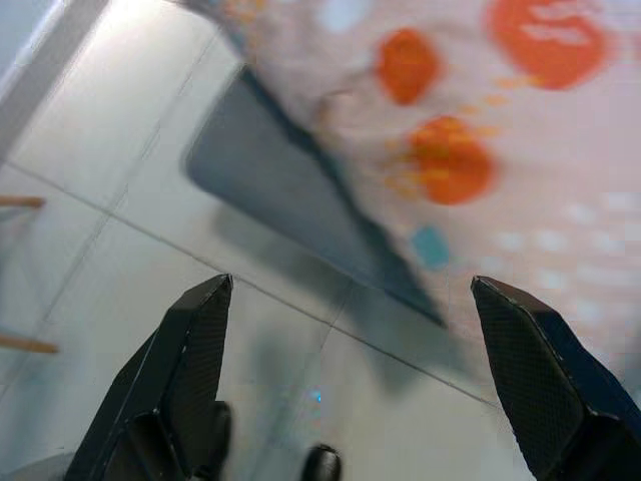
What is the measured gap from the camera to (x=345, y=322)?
2.715 feet

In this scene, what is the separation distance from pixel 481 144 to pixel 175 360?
0.280 meters

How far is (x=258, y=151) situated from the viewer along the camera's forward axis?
503 mm

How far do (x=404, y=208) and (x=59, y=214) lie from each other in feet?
3.284

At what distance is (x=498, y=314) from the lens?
101 millimetres

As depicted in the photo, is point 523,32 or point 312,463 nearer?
point 523,32

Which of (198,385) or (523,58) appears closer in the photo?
(198,385)

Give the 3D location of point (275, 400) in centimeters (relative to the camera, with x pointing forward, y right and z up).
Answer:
(80.7, -9.5, -33.0)

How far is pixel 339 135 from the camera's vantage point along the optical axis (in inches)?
14.49

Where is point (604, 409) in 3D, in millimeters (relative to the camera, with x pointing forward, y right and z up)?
(66, 45, -28)

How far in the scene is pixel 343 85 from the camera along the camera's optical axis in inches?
14.19

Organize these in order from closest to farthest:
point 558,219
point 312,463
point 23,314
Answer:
point 558,219 → point 312,463 → point 23,314

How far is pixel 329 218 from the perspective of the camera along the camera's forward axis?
0.465m

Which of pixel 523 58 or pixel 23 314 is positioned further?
pixel 23 314

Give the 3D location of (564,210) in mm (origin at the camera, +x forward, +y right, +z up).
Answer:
(281, 166, 16)

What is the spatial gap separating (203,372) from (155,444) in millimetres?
19

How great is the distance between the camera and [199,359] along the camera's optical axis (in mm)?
86

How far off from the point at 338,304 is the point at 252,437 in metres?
0.308

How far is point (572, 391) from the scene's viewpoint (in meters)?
0.070

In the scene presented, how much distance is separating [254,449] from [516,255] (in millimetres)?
693

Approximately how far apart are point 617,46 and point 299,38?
252 millimetres

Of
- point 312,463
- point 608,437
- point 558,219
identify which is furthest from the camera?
point 312,463

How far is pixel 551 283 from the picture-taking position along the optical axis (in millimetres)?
285
